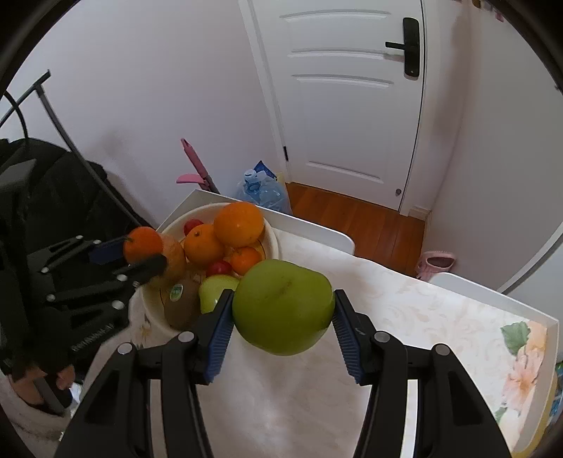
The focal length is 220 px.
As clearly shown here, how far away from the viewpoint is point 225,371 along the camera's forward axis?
19.9cm

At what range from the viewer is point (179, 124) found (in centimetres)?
66.3

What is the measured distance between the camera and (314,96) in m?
0.872

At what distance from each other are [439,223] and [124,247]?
1.058 m

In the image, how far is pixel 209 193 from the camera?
32.4 centimetres

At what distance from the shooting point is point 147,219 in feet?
2.284

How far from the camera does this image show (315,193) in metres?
1.371

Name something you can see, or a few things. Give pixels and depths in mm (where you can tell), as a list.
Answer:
- water bottle bag (262, 189)
- bowl (273, 236): 255 mm
- green apple (283, 307): 89 mm
- white table (405, 317): 198 mm

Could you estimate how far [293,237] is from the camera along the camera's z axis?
0.926 feet

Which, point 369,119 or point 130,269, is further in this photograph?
point 369,119

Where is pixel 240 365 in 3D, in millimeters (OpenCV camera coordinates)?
(-45, 134, 201)

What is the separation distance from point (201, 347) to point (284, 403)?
160 mm

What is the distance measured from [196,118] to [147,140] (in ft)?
0.769

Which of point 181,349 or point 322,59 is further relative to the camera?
point 322,59

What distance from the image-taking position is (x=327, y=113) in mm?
928

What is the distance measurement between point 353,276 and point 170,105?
31.49 inches

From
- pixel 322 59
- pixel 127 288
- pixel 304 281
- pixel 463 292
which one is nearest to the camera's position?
pixel 304 281

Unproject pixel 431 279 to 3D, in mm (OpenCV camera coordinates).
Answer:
(172, 45, 203)
